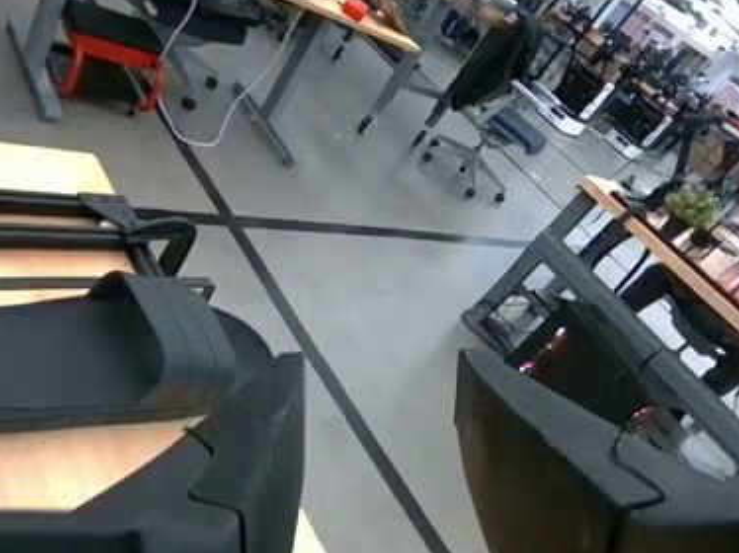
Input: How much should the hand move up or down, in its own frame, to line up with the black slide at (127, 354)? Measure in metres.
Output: down: 0.14 m
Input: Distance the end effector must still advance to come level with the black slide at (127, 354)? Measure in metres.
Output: roughly 0.26 m
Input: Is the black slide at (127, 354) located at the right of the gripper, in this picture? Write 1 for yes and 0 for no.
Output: 0
